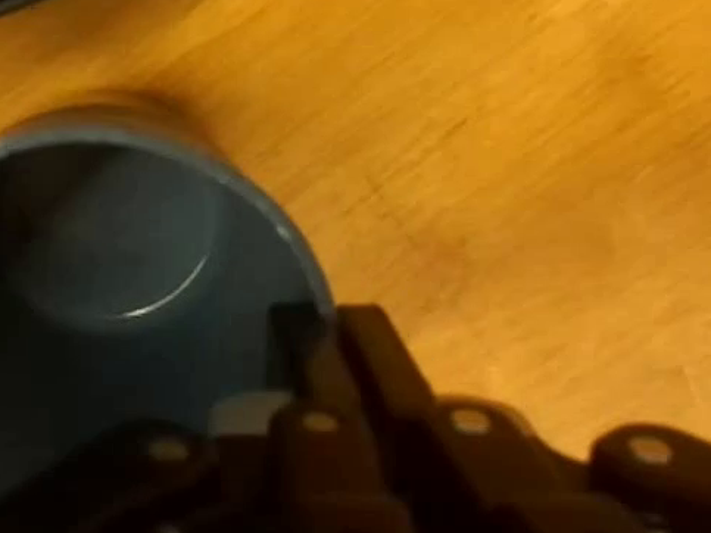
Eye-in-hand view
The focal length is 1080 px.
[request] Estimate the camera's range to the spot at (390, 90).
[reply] 24.5 cm
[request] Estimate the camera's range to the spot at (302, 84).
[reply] 23.9 cm
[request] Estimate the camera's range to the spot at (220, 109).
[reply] 23.6 cm
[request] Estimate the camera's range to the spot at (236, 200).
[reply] 23.0 cm
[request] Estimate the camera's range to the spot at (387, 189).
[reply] 25.3 cm
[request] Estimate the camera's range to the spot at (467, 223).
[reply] 26.1 cm
